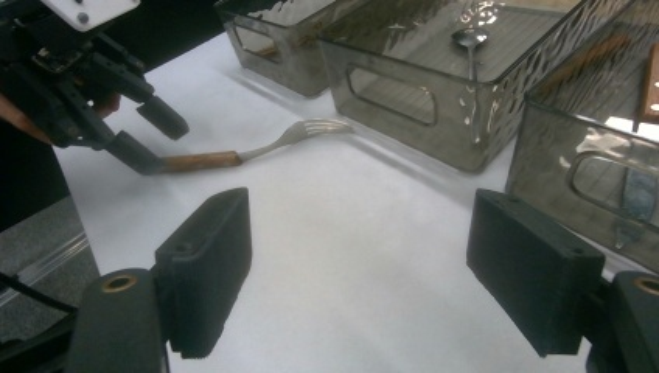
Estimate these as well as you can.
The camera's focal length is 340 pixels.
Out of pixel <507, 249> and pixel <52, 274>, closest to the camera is pixel <507, 249>.
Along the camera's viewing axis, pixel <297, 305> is 0.207 m out.
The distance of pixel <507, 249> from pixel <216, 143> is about 0.301 m.
